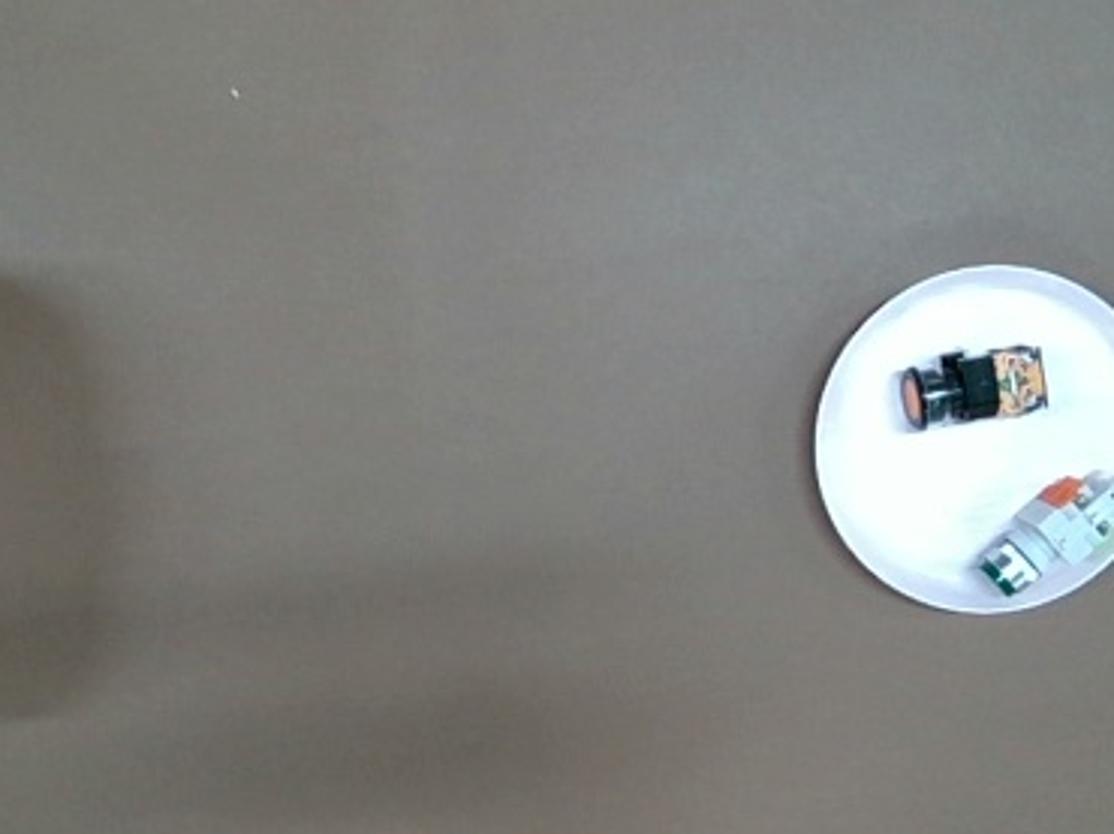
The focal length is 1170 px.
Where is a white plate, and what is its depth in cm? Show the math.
Position in the image: (916, 498)
Edges: (992, 266), (992, 612)
Size in pixels = 612 - 266 = 346 px
Real size ≈ 18.5 cm
Depth = focal length × real size / size in pixels = 1170 × 18.5 / 346 = 62.6 cm
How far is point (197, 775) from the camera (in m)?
0.676
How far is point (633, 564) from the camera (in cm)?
65.0
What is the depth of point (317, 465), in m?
0.649
